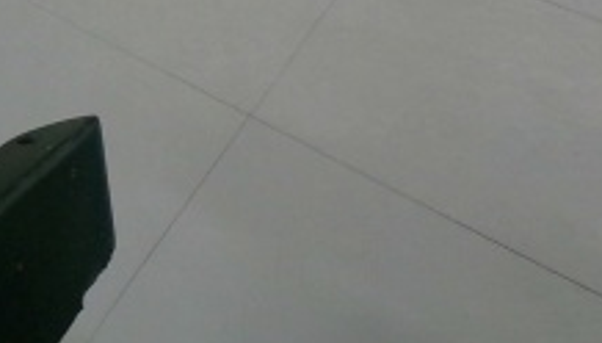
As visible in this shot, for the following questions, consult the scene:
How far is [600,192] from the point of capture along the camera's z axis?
0.18m

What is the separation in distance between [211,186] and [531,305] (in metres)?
0.11

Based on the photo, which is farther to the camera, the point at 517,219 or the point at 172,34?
the point at 172,34

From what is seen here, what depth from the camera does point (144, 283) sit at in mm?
201

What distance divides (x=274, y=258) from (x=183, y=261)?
0.098ft

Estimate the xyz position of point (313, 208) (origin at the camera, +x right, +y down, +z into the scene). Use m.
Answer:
(0.005, 0.012, 0.199)

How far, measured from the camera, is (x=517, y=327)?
0.572 feet

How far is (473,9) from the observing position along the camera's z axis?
21.7cm

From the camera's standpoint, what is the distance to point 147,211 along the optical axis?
21.0 centimetres

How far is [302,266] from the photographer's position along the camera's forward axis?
0.19 m

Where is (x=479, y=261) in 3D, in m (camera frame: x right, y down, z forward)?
(0.055, 0.027, 0.183)

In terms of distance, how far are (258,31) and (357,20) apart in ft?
0.13

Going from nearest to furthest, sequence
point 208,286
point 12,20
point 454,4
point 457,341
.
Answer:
point 457,341
point 208,286
point 454,4
point 12,20

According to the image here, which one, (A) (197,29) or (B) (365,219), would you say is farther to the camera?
(A) (197,29)

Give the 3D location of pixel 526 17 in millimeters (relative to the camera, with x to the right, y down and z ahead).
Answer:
(83, -56, 212)

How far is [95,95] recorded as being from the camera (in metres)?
0.23

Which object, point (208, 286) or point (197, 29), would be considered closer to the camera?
point (208, 286)

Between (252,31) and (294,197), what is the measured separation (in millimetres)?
71

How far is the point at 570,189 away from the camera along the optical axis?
18.6 centimetres

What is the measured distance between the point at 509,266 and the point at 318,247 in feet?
0.19

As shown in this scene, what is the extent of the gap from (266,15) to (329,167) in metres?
0.07

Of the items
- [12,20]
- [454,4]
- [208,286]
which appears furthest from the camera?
[12,20]

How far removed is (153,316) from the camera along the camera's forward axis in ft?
0.64
